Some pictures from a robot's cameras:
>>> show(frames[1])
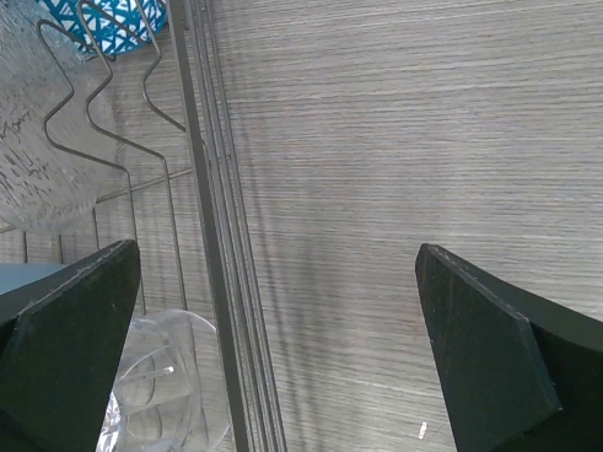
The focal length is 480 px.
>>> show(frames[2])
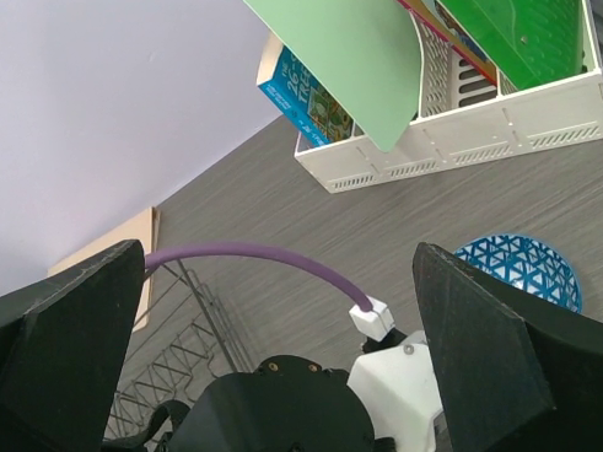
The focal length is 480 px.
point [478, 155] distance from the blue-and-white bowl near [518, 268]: 14.4 cm
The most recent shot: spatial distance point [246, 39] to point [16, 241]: 59.7 cm
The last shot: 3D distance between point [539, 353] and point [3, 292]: 115.5 cm
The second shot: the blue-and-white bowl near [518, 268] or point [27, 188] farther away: point [27, 188]
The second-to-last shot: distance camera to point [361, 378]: 26.9 cm
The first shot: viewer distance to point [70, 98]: 26.1 cm
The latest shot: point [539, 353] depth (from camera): 7.8 cm
